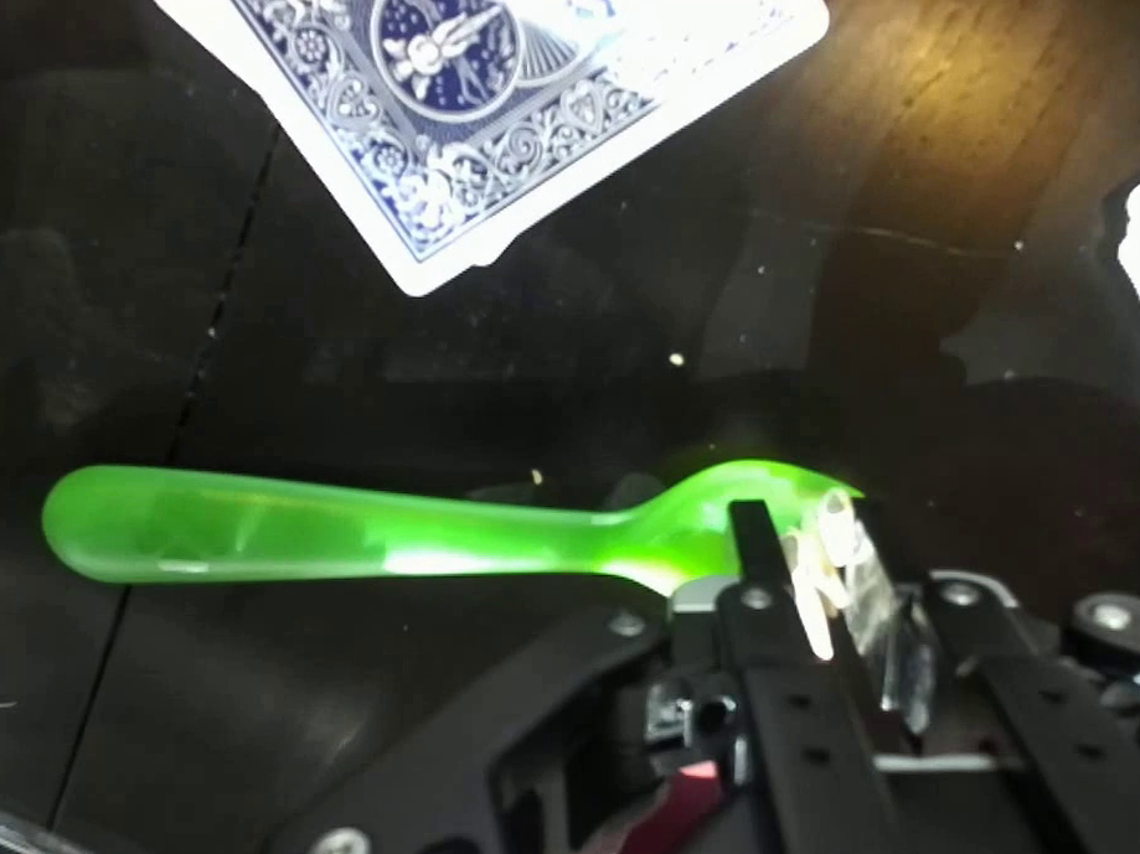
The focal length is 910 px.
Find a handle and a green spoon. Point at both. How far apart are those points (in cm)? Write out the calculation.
Handle: at (258, 527), depth ≈ 16.5 cm
Green spoon: at (450, 537), depth ≈ 17.0 cm
Gap across the image ≈ 3.4 cm
Depth gap = 17.0 − 16.5 = 0.5 cm
Straight-line distance = √(gap across the image² + depth gap²) = √(3.4² + 0.5²) = 3.4 cm
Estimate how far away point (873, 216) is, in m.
0.173
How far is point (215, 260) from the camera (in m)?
0.158
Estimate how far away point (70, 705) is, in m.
0.178
